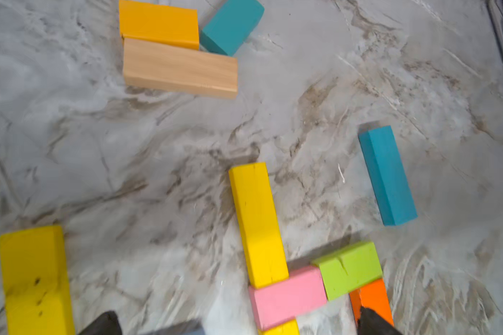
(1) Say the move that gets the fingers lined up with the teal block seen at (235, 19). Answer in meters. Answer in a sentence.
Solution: Shift 0.002 meters to the left and 0.114 meters up.
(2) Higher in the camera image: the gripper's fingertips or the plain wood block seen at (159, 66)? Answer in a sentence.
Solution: The plain wood block seen at (159, 66) is higher in the camera image.
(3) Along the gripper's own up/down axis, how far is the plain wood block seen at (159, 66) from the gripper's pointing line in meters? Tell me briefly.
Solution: Around 0.081 meters up, I think.
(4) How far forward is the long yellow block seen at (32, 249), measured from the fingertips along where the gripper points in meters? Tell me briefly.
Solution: 0.055 meters.
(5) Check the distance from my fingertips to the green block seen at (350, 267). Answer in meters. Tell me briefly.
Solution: Roughly 0.147 meters.
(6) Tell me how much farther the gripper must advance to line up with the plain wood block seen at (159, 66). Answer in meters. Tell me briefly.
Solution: Roughly 0.142 meters ahead of the tips.
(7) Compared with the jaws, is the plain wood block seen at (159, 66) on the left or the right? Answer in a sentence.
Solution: It's left for the plain wood block seen at (159, 66).
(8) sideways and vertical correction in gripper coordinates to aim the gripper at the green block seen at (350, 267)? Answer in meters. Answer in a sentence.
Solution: The alignment correction needed for the green block seen at (350, 267) in the gripper's own frame is 0.096 meters to the right and 0.063 meters down.
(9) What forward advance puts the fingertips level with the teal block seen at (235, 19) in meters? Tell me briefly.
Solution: 0.183 meters forward.
